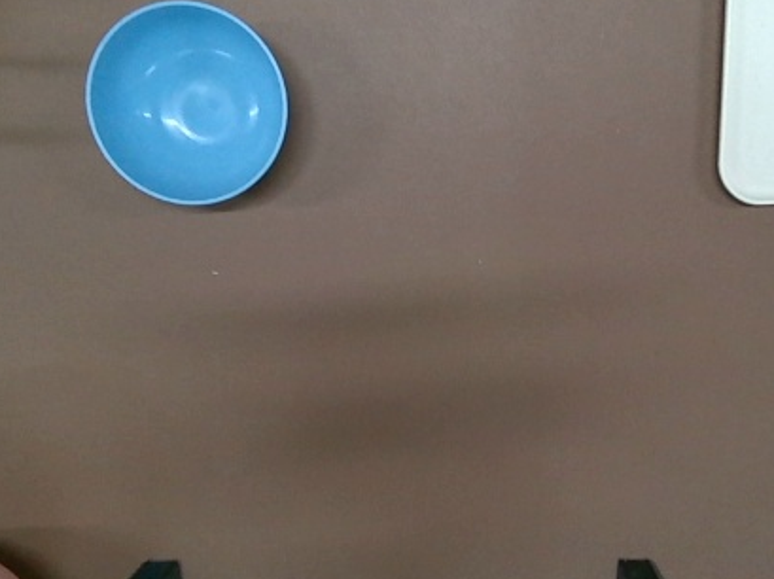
Horizontal centring check: should the blue bowl located at (188, 101) move left or right, with the camera held still?
right
Is the width of the blue bowl located at (188, 101) shorter than 10cm? (yes/no)
no
